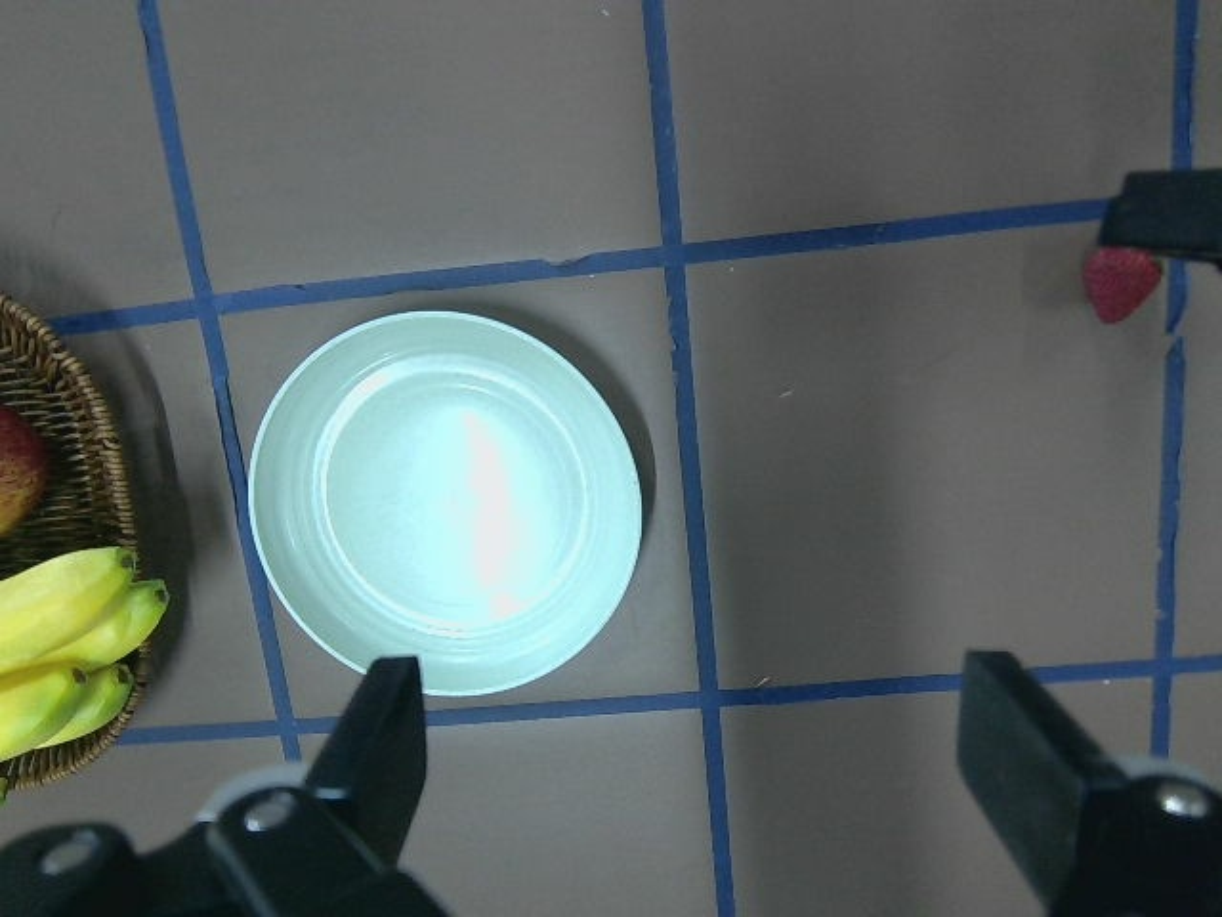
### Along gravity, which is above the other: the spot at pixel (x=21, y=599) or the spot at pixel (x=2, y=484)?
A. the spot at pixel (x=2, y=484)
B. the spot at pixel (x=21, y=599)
B

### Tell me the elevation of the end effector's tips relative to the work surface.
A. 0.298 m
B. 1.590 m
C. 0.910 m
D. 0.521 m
A

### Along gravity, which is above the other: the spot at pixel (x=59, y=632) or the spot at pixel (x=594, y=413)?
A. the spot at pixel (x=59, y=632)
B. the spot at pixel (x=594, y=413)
A

